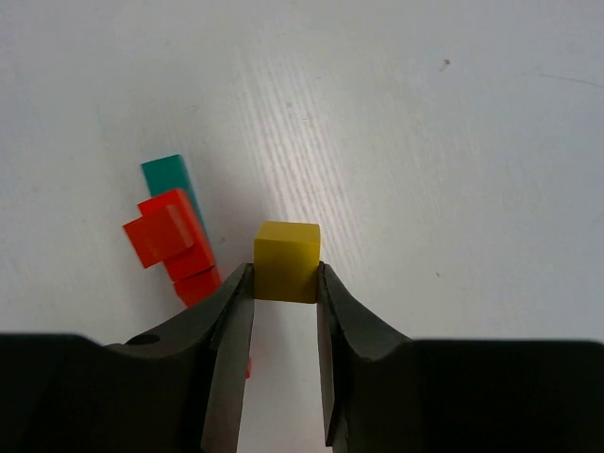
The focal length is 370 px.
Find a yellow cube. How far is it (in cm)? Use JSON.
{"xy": [286, 247], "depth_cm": 13.7}
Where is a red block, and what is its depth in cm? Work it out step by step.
Position in the image: (160, 235)
Edges: (134, 247), (184, 222)
Span in the image = √((184 − 134)² + (247 − 222)²) = 56 px
Physical span ≈ 2.8 cm
Depth = focal length × physical span / span in the image = 370 × 2.8 / 56 = 18.5 cm
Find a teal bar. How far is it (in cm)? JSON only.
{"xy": [166, 174], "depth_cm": 23.5}
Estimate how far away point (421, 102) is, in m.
0.261
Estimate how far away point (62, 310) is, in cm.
24.5
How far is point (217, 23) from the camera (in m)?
0.241
